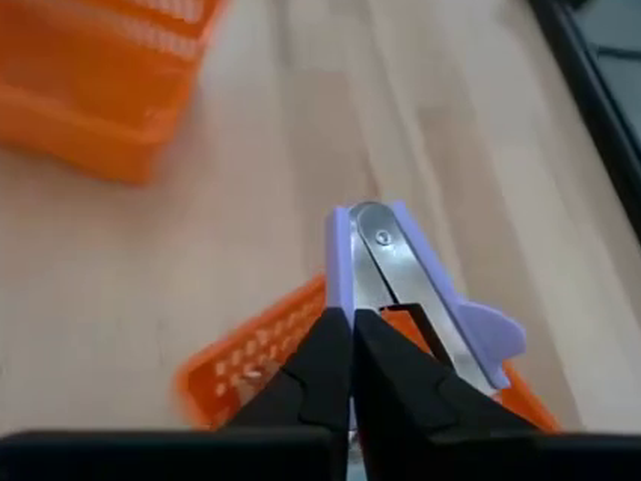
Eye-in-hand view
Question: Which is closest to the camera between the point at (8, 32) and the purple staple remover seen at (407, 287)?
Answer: The purple staple remover seen at (407, 287), I think.

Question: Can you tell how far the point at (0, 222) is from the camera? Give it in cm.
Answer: About 22.7 cm.

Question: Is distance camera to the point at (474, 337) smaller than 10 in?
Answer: yes

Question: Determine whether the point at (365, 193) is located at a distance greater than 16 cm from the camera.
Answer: yes

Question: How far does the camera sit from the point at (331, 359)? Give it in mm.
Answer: The depth is 78 mm.

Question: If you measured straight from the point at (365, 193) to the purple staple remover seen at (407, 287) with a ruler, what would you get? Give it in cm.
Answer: Roughly 16.9 cm.

